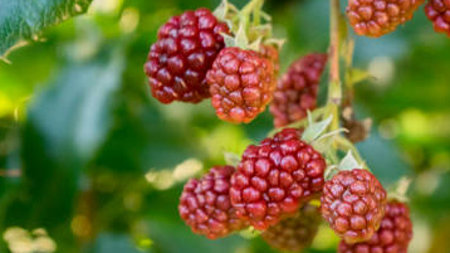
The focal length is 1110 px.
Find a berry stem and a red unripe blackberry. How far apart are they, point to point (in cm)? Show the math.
Berry stem: pixel (336, 20), depth ≈ 21.9 cm
Red unripe blackberry: pixel (275, 178), depth ≈ 20.5 cm
Difference in the image plane ≈ 3.2 cm
Depth difference = 21.9 − 20.5 = 1.4 cm
Straight-line distance = √(difference in the image plane² + depth difference²) = √(3.2² + 1.4²) = 3.5 cm
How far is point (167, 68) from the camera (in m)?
0.219
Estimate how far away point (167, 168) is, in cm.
31.7
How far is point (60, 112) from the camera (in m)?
0.290
